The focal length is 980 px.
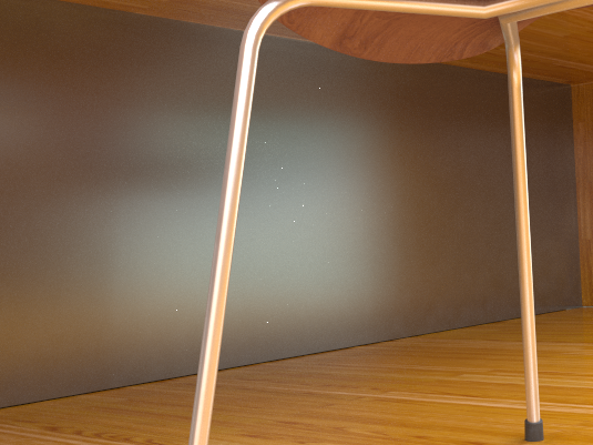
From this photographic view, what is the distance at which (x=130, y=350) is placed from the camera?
148 centimetres

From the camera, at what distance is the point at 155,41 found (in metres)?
1.55

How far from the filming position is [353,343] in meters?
1.82

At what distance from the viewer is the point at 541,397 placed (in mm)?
1117

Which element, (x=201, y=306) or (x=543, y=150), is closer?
(x=201, y=306)

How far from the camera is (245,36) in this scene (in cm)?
62

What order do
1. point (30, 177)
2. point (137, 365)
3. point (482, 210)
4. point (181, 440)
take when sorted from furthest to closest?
point (482, 210) → point (137, 365) → point (30, 177) → point (181, 440)

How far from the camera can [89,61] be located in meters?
1.47

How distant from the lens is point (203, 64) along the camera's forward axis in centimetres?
162

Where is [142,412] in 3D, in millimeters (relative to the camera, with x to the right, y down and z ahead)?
(-190, 234, 1222)

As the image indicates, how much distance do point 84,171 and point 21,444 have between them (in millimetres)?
497

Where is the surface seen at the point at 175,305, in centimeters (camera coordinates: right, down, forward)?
(-19, 13, 155)

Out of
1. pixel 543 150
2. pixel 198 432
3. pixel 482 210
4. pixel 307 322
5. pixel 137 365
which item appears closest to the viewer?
pixel 198 432

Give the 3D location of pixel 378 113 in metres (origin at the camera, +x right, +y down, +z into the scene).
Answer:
(0.16, -0.21, 1.91)

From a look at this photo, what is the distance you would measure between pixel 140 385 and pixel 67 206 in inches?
11.2

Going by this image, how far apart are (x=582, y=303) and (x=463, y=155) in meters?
0.59

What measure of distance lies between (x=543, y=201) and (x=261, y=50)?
924mm

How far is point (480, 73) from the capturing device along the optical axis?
7.09 ft

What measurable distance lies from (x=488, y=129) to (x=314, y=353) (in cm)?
72

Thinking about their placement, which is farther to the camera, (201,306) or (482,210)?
(482,210)

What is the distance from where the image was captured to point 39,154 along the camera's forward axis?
140 centimetres

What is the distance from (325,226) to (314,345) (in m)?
0.22

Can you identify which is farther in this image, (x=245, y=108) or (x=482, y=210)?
(x=482, y=210)
